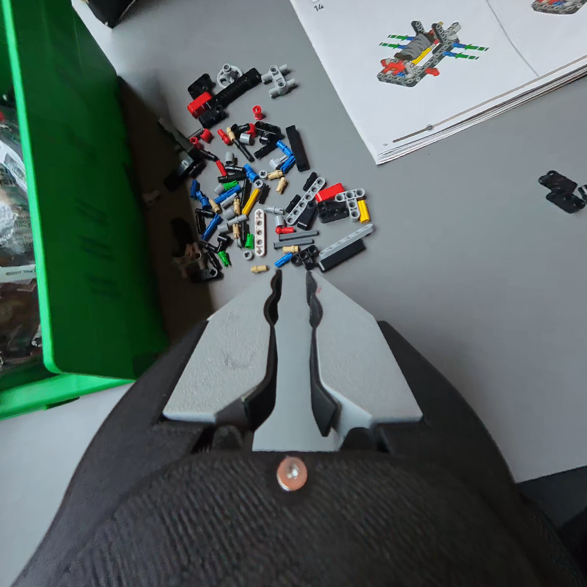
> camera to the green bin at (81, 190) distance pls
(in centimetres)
roughly 14.6 centimetres
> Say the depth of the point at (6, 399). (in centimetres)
roughly 15.5 centimetres
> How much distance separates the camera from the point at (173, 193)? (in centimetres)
roughly 22.0 centimetres
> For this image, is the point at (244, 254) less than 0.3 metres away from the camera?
yes
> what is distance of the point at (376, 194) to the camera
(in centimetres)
roughly 20.5 centimetres
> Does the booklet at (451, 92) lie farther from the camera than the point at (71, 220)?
yes
